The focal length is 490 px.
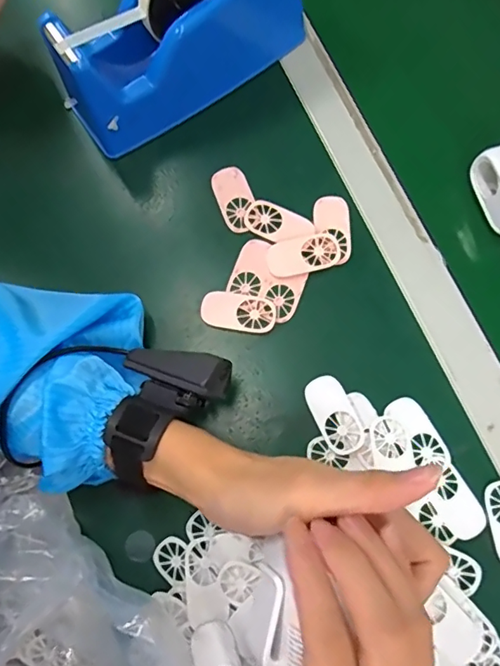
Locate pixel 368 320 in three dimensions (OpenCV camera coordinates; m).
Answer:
(0.092, -0.010, 0.382)

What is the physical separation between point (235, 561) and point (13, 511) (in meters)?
0.161

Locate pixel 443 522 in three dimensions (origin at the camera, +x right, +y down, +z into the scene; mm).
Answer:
(137, 133, 348)

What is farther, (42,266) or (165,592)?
(42,266)

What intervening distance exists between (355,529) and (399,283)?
218 millimetres

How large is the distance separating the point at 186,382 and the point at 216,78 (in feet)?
0.852

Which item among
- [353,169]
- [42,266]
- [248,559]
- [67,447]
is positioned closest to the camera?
[67,447]

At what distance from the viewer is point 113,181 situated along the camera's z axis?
1.449ft

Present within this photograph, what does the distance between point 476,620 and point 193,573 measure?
0.193m

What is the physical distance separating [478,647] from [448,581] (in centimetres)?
4.1

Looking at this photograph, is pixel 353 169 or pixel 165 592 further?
pixel 353 169

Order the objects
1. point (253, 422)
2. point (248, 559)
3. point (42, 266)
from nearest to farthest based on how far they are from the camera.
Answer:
point (248, 559) < point (253, 422) < point (42, 266)

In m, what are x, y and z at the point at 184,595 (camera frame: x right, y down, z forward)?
(-0.045, 0.181, 0.340)

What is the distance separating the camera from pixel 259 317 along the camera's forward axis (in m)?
0.385

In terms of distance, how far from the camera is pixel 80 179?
17.31 inches

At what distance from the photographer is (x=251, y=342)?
15.17 inches

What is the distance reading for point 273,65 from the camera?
0.430 metres

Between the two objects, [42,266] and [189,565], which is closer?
[189,565]

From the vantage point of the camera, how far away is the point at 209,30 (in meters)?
0.365

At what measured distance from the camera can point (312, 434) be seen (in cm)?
36.5

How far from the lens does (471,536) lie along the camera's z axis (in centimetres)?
34.4

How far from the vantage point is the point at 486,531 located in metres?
0.346

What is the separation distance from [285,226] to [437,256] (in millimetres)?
124
